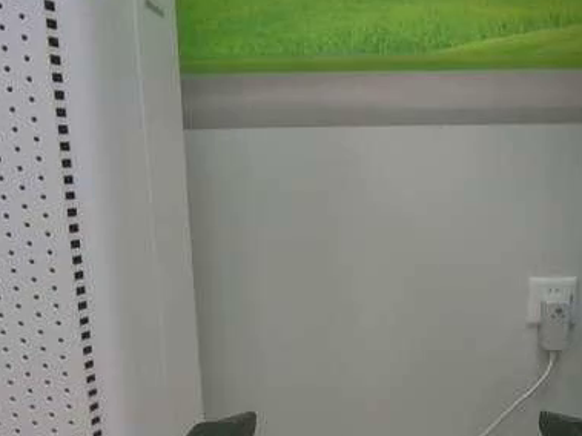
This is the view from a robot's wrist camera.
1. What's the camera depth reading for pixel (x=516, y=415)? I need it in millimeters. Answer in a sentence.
The distance from the camera to pixel (x=516, y=415) comes out to 1026mm.
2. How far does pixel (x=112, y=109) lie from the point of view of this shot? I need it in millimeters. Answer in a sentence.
Pixel (x=112, y=109) sits 582mm from the camera.
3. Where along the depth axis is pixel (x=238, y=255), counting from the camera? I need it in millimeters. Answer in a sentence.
Relative to the camera, pixel (x=238, y=255) sits at a depth of 1050mm.
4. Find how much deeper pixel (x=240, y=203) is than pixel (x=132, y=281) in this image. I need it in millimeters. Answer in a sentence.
From the viewpoint, pixel (x=240, y=203) is farther than pixel (x=132, y=281) by approximately 427mm.
